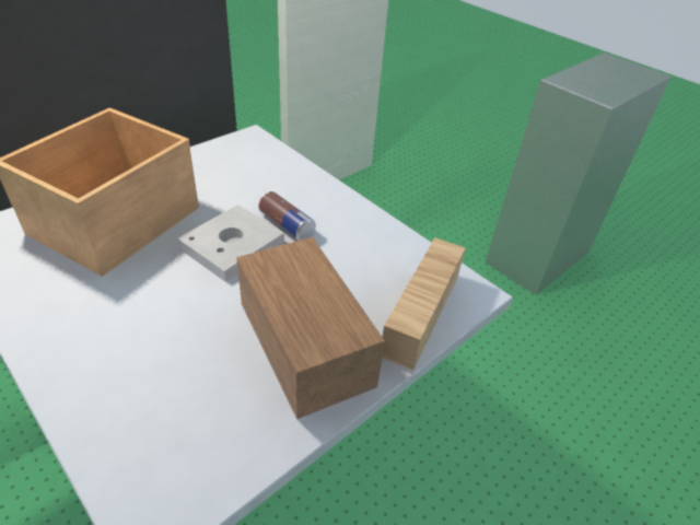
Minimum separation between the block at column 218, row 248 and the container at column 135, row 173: 6.1 centimetres
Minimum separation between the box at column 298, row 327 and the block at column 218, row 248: 6.7 centimetres
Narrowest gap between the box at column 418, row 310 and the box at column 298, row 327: 3.2 centimetres
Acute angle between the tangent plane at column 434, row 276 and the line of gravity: 90 deg
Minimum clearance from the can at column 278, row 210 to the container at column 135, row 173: 13.3 centimetres
